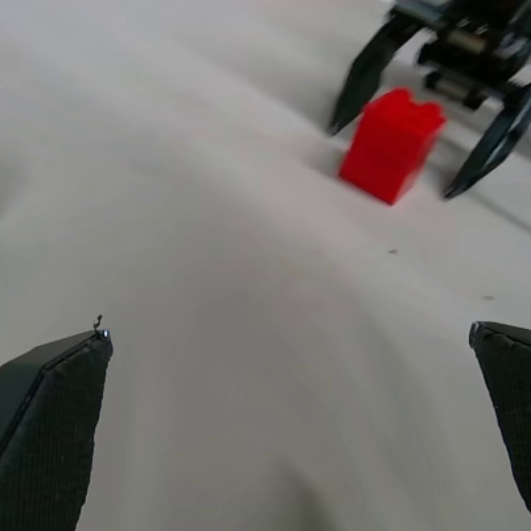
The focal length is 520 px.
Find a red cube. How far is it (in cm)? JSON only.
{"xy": [398, 131], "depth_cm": 22.8}
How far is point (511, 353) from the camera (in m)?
0.089
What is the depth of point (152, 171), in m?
0.228
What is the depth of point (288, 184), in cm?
24.7
